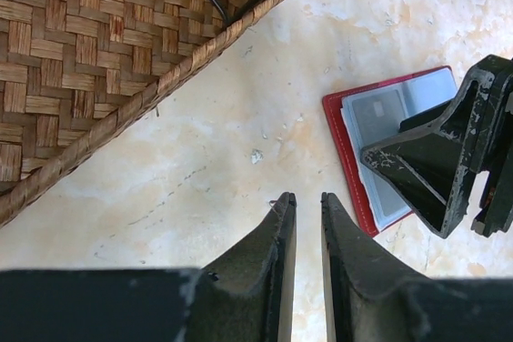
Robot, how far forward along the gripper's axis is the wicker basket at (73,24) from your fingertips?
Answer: approx. 8.3 cm
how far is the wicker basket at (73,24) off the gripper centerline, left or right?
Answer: left by 11.1 cm
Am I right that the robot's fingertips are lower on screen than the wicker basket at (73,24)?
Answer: yes
